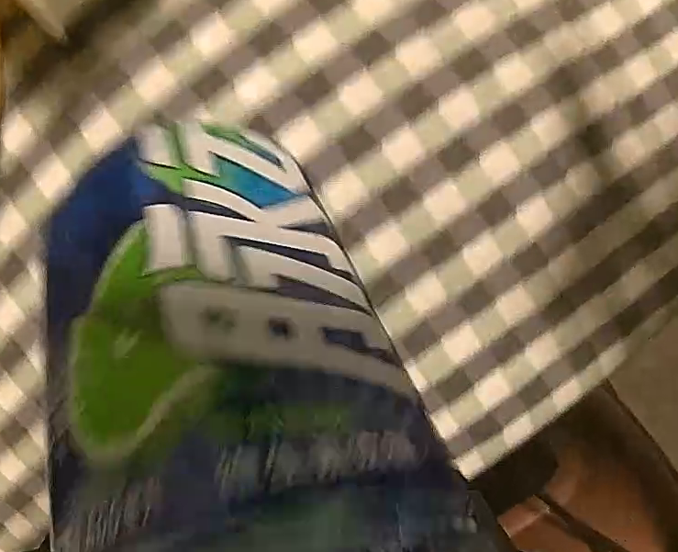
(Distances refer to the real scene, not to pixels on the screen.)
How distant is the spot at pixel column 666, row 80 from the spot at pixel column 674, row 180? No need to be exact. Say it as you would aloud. three centimetres
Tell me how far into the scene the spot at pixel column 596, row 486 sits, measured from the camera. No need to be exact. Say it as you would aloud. thirty-three centimetres
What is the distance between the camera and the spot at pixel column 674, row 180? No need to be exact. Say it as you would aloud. sixteen centimetres
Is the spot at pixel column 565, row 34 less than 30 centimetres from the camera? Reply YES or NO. YES
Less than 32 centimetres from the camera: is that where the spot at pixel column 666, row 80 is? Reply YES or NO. YES
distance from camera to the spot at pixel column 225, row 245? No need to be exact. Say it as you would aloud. ten centimetres
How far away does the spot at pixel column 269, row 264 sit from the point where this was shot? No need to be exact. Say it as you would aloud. ten centimetres
